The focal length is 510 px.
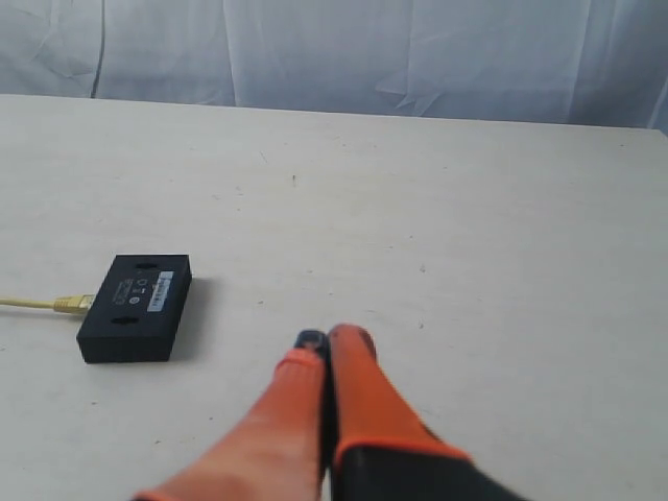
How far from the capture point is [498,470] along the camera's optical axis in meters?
0.28

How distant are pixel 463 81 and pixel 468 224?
0.981ft

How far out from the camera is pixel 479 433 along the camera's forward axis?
29.3 cm

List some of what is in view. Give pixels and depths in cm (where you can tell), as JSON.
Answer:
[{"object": "black network box", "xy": [137, 305], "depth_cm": 33.6}, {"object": "yellow ethernet cable", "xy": [54, 305]}]

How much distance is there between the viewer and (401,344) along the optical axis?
1.132ft

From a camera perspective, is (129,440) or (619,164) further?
(619,164)

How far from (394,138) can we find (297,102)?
189 mm

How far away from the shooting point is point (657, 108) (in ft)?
2.22

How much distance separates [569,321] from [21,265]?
414 millimetres

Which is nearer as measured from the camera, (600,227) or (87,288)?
(87,288)

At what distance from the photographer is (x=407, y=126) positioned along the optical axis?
640 millimetres

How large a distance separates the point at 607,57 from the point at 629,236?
0.30m

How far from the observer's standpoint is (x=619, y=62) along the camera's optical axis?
0.65 metres

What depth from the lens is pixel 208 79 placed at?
0.73 m

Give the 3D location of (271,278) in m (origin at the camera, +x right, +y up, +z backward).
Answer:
(-0.047, -0.038, -0.398)

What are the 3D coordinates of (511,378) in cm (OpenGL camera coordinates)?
(11.3, -9.4, -32.6)

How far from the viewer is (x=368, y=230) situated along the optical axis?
454mm

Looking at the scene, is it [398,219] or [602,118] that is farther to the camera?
[602,118]
